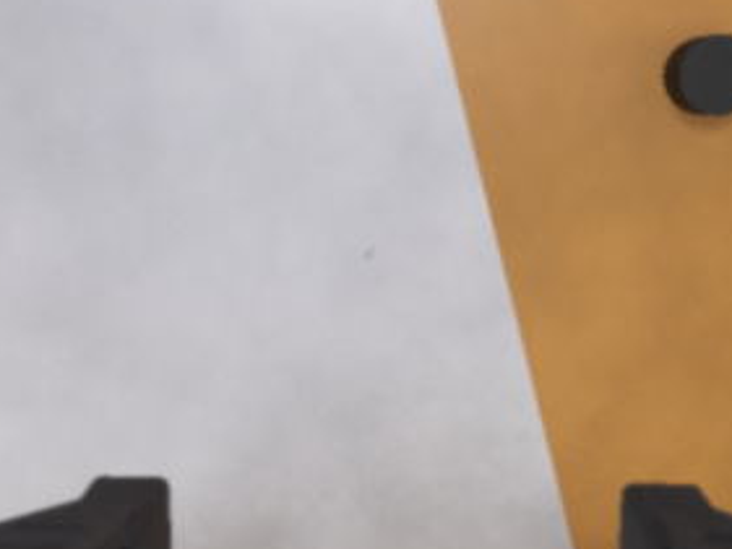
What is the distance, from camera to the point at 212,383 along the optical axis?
0.747 feet

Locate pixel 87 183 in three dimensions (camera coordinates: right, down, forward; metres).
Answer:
(-0.064, -0.021, 0.219)

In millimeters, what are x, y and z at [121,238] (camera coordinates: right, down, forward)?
(-57, -9, 221)

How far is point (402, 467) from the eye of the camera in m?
0.231

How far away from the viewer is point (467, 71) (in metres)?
0.213

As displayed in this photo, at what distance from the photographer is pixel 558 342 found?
22.5cm

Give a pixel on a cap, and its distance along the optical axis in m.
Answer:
(712,74), 0.201 m

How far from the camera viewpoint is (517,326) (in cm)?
22.4

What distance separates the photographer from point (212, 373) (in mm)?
227

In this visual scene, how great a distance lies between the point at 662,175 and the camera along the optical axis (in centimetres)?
21.7

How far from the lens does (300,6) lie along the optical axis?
0.692 feet
